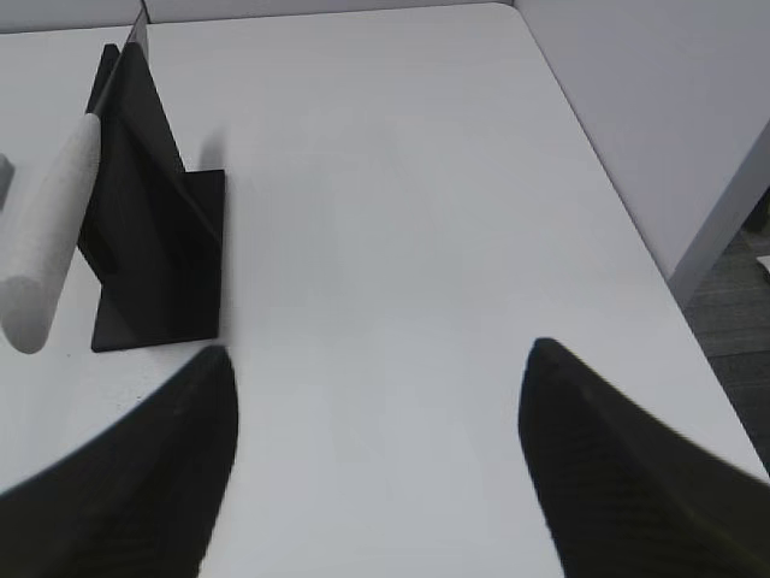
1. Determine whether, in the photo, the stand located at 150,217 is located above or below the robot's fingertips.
In the photo, the stand located at 150,217 is above the robot's fingertips.
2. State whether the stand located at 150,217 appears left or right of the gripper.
Should be left.
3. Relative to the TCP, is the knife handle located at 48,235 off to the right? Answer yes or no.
no
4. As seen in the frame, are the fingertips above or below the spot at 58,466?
The fingertips appear above the spot at 58,466 in the frame.
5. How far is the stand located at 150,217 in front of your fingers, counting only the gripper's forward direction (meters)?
0.253m from the fingertips.
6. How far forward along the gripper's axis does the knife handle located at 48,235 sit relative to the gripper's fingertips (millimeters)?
130mm or so.
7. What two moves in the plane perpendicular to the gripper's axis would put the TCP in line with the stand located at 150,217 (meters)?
It's 0.139m left and 0.051m down in the gripper's frame.
